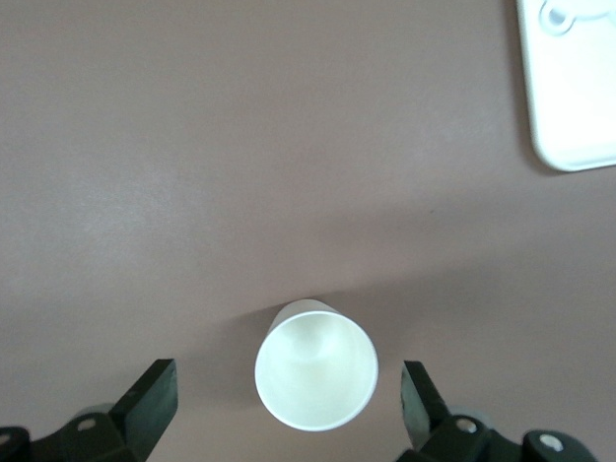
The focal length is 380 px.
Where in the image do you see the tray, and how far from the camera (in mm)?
(576, 85), 327 mm

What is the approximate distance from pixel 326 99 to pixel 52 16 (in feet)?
0.712

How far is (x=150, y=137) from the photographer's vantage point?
0.302m

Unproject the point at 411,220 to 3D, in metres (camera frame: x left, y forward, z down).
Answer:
(-0.088, 0.323, -0.009)

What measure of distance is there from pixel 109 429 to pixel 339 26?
313 millimetres

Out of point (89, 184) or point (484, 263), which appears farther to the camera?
point (484, 263)

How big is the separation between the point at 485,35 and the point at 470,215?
152 millimetres

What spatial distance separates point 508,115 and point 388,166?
114 mm

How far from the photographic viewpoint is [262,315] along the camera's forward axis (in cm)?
31.7

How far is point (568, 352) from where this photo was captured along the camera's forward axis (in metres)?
0.342

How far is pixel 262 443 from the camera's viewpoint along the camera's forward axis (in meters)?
0.323

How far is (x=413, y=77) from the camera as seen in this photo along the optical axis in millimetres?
318

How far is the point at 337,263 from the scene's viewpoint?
0.320 metres

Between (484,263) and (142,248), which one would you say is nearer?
(142,248)

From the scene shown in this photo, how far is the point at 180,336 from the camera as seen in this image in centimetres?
31.2

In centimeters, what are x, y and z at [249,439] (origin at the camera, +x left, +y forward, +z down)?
(5.0, 32.2, 17.8)

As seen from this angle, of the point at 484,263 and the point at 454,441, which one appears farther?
the point at 484,263

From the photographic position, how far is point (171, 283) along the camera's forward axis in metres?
0.309
